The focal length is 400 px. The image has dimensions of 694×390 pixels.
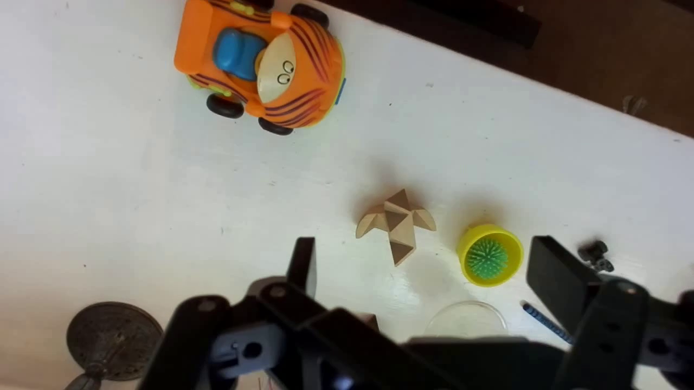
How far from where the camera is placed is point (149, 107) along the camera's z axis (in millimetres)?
325

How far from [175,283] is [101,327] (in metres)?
0.087

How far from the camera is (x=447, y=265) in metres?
0.392

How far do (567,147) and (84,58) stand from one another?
410 millimetres

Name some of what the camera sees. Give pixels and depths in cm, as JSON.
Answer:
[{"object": "orange toy car", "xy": [312, 65], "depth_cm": 27.1}, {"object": "yellow cup", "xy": [466, 254], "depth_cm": 36.4}]

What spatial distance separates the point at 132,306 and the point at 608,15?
1290 mm

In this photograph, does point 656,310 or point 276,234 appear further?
point 276,234

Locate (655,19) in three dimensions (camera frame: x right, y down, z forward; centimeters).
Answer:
(83.8, -49.1, 109.4)

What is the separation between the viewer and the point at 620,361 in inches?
3.16

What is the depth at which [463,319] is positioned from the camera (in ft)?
1.329

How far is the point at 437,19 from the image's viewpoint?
1031 millimetres

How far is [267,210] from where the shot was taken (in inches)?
14.22

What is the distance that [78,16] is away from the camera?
11.83 inches

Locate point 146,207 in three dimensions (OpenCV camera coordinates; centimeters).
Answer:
(-18.0, 0.8, 35.3)

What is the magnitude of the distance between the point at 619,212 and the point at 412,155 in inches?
8.36

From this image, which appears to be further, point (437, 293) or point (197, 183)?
point (437, 293)

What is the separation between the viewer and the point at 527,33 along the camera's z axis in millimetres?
1033
